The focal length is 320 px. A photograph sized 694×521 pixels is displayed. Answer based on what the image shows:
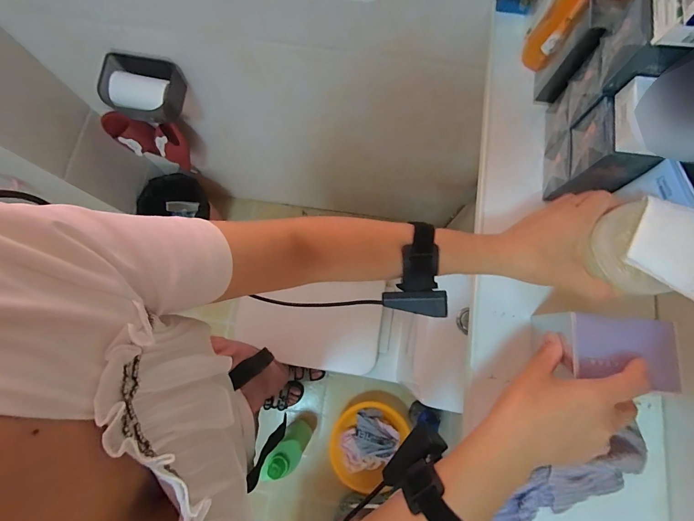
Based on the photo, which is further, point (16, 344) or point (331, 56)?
point (331, 56)

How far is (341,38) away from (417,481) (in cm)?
73.4

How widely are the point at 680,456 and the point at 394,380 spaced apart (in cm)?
63.2

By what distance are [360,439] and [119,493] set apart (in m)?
1.135

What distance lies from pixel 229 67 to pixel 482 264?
779 millimetres

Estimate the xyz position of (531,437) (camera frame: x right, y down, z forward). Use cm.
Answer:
(15.1, 14.5, 26.6)

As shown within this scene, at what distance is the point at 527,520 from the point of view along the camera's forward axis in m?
0.335

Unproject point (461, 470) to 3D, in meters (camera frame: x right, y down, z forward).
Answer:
(0.098, 0.181, 0.279)

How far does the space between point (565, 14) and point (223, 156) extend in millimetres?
1059

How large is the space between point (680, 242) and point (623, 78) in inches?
6.42

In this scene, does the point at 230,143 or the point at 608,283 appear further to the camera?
the point at 230,143

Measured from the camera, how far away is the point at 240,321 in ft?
2.849

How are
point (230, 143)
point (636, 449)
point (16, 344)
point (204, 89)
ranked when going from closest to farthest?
point (16, 344) < point (636, 449) < point (204, 89) < point (230, 143)

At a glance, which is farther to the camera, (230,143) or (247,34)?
(230,143)

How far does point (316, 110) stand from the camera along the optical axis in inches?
36.71

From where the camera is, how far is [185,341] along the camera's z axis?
245mm

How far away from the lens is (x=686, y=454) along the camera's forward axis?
342mm

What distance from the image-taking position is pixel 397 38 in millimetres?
636

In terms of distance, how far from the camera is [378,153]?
3.504ft

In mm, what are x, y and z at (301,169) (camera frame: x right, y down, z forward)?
(-173, -344, 1235)

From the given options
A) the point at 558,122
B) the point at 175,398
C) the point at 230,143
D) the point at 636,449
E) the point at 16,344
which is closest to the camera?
the point at 16,344

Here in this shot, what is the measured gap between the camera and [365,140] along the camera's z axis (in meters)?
1.022

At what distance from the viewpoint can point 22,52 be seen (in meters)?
0.714
